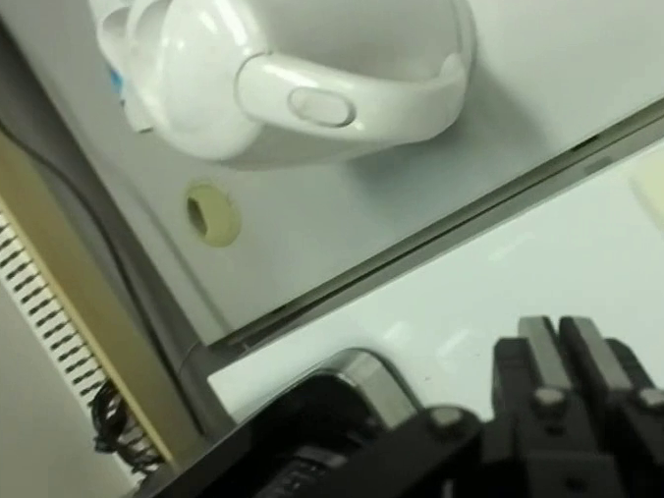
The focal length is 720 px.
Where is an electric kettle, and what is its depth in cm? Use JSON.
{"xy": [360, 25], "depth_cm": 47.1}
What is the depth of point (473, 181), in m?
0.631
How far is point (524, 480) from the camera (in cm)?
10.6
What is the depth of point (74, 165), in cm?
76.7
